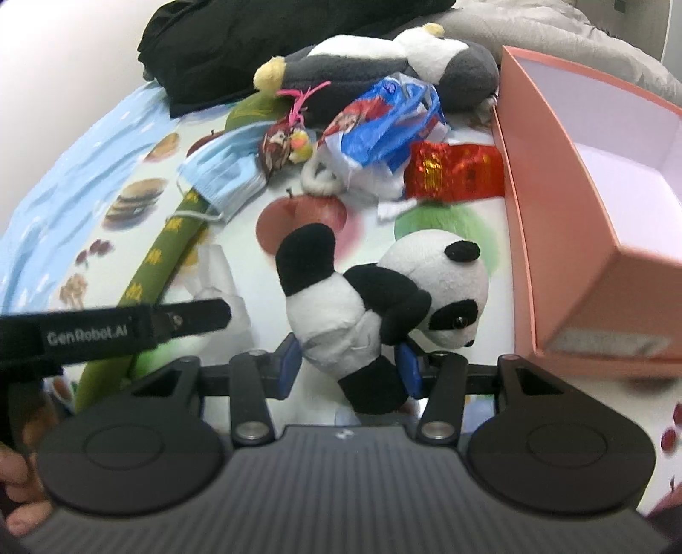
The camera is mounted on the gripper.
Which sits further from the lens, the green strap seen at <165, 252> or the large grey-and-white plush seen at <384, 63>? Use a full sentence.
Comparing the large grey-and-white plush seen at <384, 63> with the green strap seen at <165, 252>, the object at greater depth is the large grey-and-white plush.
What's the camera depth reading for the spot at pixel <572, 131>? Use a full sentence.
The spot at pixel <572, 131> sits 0.329 meters from the camera.
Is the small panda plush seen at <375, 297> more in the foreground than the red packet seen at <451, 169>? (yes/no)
yes
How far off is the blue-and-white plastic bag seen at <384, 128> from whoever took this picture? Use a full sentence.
In this image, the depth of the blue-and-white plastic bag seen at <384, 128> is roughly 0.257 meters.
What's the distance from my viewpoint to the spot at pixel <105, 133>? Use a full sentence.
In camera coordinates, the spot at pixel <105, 133> has a depth of 0.562 meters.
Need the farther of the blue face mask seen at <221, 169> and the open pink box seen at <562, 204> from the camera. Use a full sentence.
Of the blue face mask seen at <221, 169> and the open pink box seen at <562, 204>, the one farther from the camera is the blue face mask.
